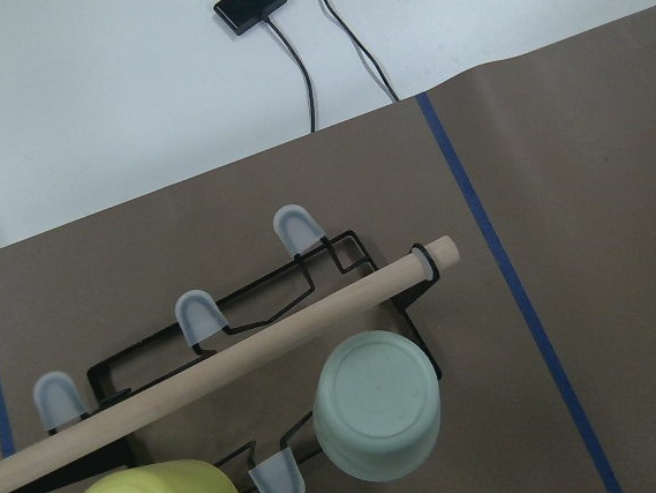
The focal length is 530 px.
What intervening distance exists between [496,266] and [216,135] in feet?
1.049

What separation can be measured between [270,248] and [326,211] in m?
0.055

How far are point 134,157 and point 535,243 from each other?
0.405m

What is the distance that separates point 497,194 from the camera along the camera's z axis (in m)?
0.441

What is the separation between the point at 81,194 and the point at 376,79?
33.7cm

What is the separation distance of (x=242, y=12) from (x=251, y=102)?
0.108 metres

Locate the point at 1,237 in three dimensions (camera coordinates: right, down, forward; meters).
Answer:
(-0.334, -0.009, 0.546)

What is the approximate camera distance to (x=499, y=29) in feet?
1.963

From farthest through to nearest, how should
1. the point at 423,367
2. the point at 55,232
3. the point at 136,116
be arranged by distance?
the point at 136,116 > the point at 55,232 > the point at 423,367

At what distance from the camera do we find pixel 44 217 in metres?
0.551

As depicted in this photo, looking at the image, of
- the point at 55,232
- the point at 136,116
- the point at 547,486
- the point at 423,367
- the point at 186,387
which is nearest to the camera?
the point at 186,387

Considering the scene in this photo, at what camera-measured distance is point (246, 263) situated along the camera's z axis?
17.01 inches

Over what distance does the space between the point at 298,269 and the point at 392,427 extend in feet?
0.660

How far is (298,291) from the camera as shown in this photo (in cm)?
42.6

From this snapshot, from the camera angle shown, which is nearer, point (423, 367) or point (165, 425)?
point (423, 367)

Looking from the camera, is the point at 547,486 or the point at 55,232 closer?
the point at 547,486

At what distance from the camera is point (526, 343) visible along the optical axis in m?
0.413

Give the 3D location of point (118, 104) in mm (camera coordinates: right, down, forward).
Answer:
(-228, -154, 580)

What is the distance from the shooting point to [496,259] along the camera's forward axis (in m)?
0.429

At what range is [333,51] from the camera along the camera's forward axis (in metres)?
0.593

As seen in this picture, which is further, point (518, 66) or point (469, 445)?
point (518, 66)

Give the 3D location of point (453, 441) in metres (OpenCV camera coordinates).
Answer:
(0.093, 0.144, 0.398)

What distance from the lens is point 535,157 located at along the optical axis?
1.469 ft
